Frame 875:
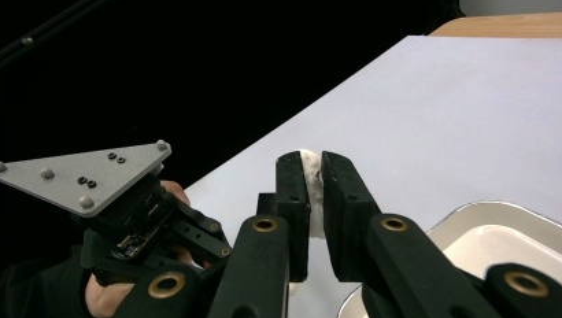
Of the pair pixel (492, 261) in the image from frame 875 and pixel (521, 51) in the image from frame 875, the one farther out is pixel (521, 51) in the image from frame 875.
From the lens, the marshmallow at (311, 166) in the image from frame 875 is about 4.7 in away.
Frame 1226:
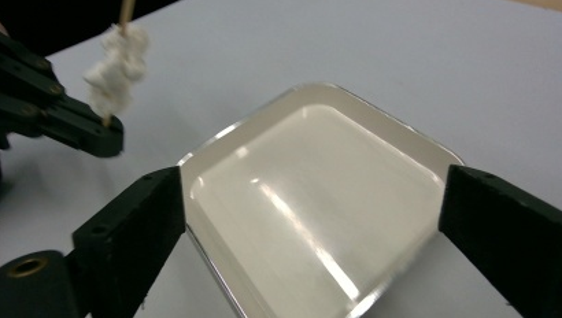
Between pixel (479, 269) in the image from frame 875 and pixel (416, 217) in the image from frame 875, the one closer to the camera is pixel (479, 269) in the image from frame 875.
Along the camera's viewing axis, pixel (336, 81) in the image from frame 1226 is 10.6 in out.
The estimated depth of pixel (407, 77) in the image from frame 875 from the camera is 16.8 in.
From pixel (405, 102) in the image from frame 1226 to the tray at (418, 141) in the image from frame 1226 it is 2.3 in.
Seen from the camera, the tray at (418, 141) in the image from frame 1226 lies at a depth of 7.5 in.
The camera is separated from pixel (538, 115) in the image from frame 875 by 10.3 in.
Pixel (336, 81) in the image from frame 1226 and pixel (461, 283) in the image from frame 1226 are 7.3 in apart.
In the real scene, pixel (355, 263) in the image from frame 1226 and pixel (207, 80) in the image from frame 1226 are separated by 9.2 in, point to point.
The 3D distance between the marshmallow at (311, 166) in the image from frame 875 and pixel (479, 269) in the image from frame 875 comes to 6.1 in.
